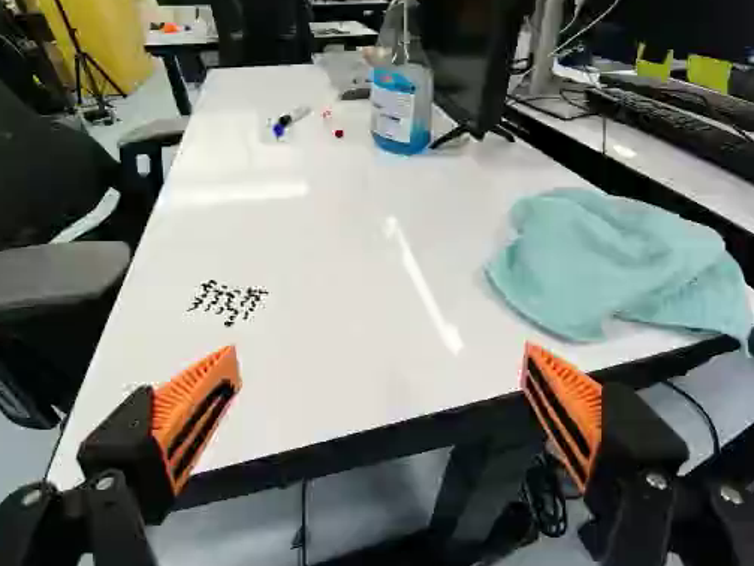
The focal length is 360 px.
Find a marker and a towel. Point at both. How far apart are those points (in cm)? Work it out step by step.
Marker: at (289, 123), depth ≈ 69.5 cm
Towel: at (617, 267), depth ≈ 32.7 cm
Difference across the image ≈ 48.5 cm
Depth difference = 69.5 − 32.7 = 36.8 cm
Total distance = √(difference across the image² + depth difference²) = √(48.5² + 36.8²) = 60.9 cm
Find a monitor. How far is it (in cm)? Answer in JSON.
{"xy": [470, 8], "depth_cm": 49.6}
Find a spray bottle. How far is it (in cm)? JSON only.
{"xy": [403, 69], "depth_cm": 52.7}
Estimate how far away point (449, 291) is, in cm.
34.1
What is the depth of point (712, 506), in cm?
9.6
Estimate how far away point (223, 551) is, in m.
0.804
